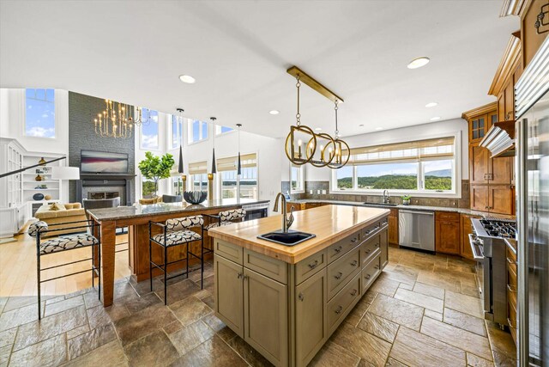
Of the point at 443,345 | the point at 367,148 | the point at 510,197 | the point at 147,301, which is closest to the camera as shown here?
the point at 443,345

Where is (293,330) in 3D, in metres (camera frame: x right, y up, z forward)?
(0.13, -0.96, 1.39)

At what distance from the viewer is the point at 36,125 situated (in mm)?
7355

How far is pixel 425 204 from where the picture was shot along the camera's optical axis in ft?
14.4

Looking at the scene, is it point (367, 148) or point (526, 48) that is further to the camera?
point (367, 148)

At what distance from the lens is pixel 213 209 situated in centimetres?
337

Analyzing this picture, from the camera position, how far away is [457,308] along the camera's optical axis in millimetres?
2262

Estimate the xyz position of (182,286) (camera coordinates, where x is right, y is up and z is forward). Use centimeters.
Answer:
(-118, -132, 271)

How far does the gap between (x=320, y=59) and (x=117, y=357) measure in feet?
9.96

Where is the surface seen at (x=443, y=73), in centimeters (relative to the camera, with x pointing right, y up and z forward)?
(184, 120, 230)

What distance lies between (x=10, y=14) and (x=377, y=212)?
3865mm

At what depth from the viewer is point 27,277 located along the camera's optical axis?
2.90 meters

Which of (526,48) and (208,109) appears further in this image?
(208,109)

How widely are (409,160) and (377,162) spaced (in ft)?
2.16

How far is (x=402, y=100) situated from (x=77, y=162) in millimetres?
10697

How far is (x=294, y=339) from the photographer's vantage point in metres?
1.39

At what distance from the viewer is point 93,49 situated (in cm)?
183

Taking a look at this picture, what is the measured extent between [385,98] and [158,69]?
2894 mm

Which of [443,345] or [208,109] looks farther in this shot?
[208,109]

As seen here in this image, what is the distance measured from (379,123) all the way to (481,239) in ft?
9.29

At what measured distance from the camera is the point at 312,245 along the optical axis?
149cm

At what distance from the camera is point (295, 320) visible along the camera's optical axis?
1378 millimetres

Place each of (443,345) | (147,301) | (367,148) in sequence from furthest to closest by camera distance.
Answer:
(367,148) > (147,301) > (443,345)
